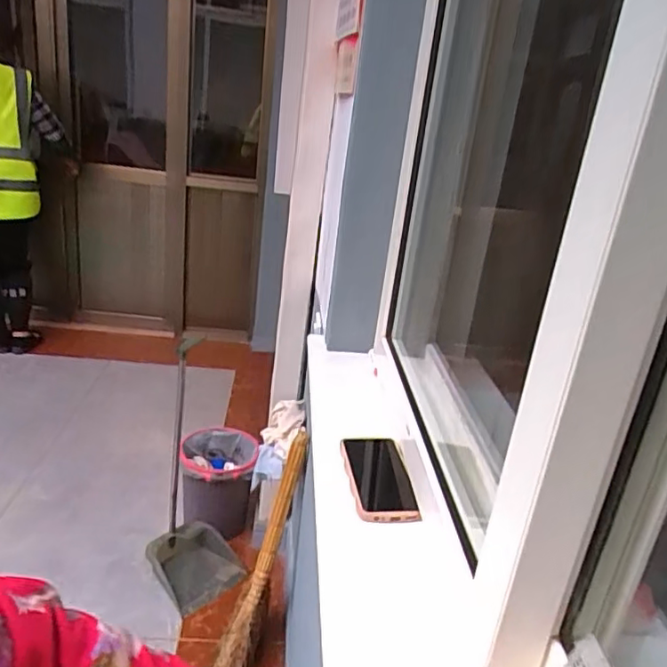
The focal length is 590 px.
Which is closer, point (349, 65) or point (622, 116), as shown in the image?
point (622, 116)

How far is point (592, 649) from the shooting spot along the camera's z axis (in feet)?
1.343

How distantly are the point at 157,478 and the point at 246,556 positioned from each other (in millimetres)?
657

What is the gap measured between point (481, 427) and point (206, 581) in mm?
1135

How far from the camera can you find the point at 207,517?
1750 millimetres

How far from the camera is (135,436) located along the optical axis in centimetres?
234.4

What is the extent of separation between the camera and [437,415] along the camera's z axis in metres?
0.872

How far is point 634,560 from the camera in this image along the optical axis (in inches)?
17.24

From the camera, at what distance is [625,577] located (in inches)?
17.32

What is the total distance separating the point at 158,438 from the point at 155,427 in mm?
50

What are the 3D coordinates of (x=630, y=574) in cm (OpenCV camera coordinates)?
(22.3, 18.1, 43.9)

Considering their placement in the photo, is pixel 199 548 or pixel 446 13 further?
pixel 199 548

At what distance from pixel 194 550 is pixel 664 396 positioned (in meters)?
1.588

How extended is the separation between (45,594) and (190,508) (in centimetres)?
152.3

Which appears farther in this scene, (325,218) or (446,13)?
(325,218)

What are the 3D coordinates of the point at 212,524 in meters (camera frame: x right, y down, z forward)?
(-0.367, 0.577, 1.770)

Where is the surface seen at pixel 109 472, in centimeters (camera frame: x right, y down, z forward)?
(-89.0, 55.4, 232.8)

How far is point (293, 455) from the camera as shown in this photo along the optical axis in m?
1.312

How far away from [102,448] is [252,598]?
49.88 inches

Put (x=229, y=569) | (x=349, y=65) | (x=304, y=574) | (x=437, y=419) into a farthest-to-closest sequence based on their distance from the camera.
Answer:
(x=229, y=569), (x=304, y=574), (x=349, y=65), (x=437, y=419)

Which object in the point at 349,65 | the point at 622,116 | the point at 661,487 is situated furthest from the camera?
the point at 349,65

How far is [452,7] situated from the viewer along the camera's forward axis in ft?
2.914

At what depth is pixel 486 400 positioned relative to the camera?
0.921 meters
